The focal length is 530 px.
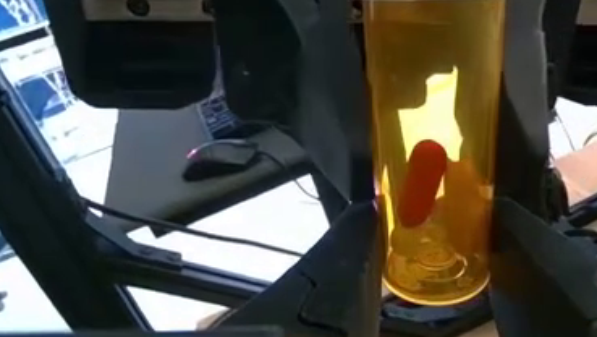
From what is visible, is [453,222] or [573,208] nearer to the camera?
[453,222]

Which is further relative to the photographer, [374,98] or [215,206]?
[215,206]

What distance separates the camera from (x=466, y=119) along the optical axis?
8.4 cm

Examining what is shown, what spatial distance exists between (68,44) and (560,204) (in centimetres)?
51.5

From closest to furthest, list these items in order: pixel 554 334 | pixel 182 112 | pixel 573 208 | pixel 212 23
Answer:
pixel 554 334 < pixel 212 23 < pixel 573 208 < pixel 182 112

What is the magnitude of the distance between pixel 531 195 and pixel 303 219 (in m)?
0.675

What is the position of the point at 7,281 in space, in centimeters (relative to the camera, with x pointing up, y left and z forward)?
(-35.2, 91.2, 185.8)

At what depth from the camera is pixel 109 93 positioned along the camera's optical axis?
0.483ft

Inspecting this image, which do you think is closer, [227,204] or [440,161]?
[440,161]

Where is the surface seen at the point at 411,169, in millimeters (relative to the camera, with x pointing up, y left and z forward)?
(0, -20, 90)

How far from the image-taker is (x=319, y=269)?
0.075 meters

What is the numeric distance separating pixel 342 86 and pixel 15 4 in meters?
3.495

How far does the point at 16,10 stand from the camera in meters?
3.119

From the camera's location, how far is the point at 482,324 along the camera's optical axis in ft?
1.668

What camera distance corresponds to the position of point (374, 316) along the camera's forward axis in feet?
0.279

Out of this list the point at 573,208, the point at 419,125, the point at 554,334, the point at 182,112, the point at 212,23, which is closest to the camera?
the point at 554,334

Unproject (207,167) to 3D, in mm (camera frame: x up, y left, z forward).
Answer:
(3, 135, 841)

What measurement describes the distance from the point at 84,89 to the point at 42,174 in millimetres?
234

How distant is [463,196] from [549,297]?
2.6 centimetres

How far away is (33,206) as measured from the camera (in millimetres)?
359

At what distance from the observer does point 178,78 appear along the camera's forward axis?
14.7 cm

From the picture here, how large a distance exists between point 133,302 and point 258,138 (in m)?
0.460

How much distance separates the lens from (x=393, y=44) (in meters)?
0.082
